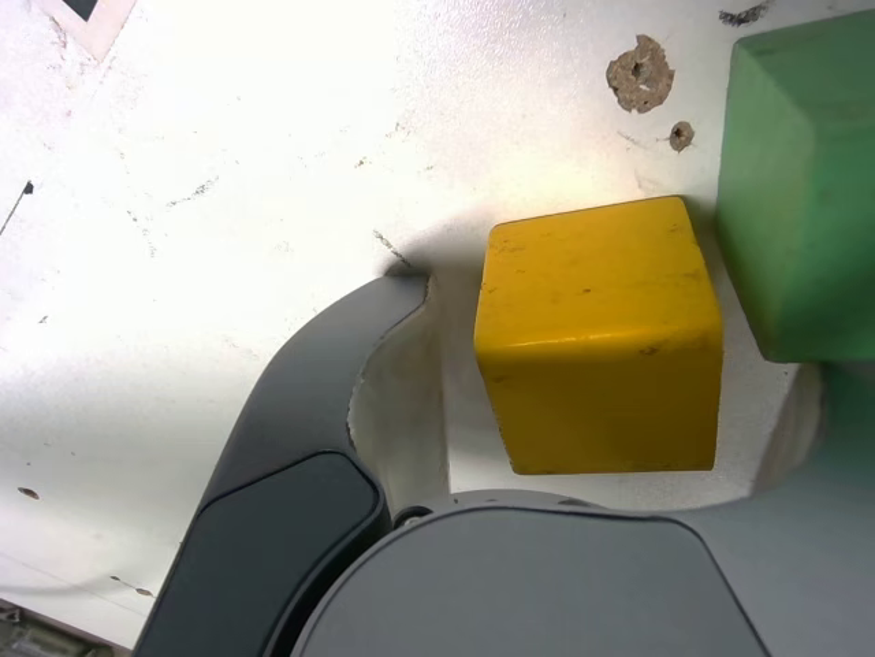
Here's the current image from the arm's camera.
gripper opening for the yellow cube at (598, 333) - 4 centimetres
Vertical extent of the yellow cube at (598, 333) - 4 centimetres
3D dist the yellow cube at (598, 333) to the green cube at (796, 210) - 3 centimetres
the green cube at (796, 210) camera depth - 7 centimetres
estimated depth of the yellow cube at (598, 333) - 9 centimetres
